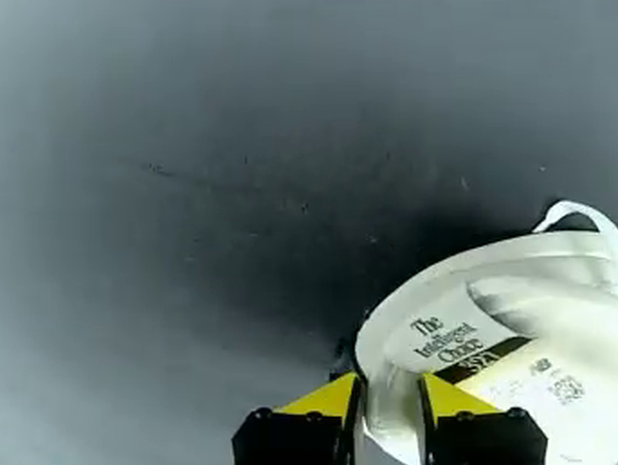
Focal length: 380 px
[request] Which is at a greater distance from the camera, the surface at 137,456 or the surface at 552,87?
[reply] the surface at 137,456
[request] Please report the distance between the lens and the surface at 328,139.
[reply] 146 millimeters
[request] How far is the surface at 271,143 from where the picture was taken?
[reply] 149 millimeters
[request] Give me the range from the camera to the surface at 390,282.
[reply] 158 millimeters
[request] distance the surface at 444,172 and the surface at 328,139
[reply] 48 millimeters
